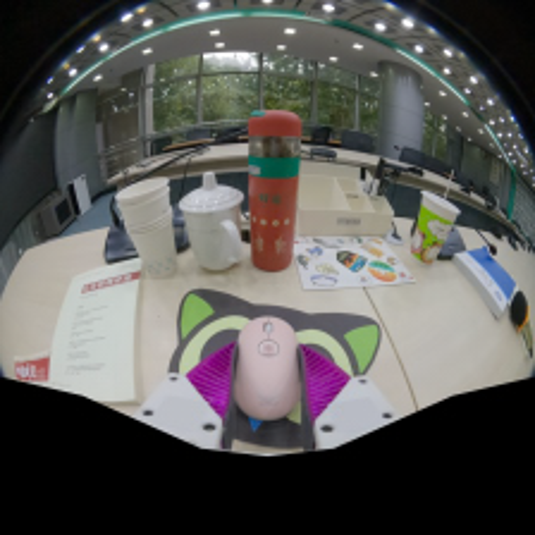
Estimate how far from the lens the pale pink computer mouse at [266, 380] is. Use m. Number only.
0.126
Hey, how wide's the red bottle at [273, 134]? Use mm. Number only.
59
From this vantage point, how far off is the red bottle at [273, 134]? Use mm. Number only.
197
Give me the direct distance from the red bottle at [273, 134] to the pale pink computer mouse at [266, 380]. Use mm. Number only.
233
